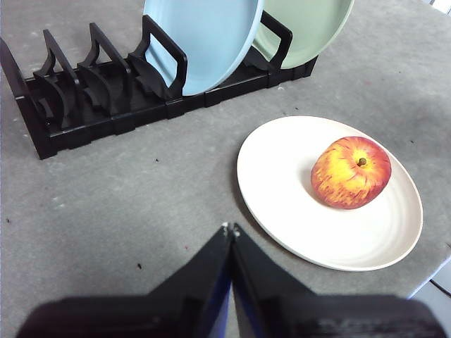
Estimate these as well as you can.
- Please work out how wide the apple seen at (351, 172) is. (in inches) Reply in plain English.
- Width-wise, the apple seen at (351, 172) comes in at 3.0 in.
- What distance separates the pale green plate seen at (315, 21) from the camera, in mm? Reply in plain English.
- The camera sees the pale green plate seen at (315, 21) at a depth of 441 mm.
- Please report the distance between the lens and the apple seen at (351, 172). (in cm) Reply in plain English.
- In camera coordinates, the apple seen at (351, 172) has a depth of 30.2 cm.
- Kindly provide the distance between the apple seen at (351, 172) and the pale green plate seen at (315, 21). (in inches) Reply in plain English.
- The direct distance between the apple seen at (351, 172) and the pale green plate seen at (315, 21) works out to 9.8 in.
